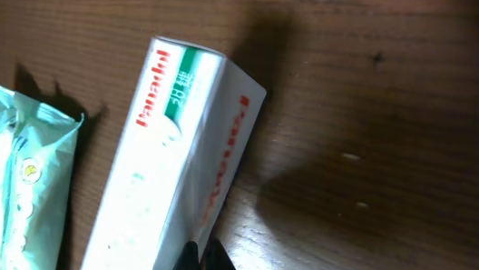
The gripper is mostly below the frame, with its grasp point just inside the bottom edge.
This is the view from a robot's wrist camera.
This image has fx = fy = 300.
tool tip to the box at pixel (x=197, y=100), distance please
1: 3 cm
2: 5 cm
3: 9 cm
2
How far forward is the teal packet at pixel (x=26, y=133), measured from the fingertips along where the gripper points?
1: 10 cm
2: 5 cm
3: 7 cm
3
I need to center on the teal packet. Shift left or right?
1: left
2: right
1
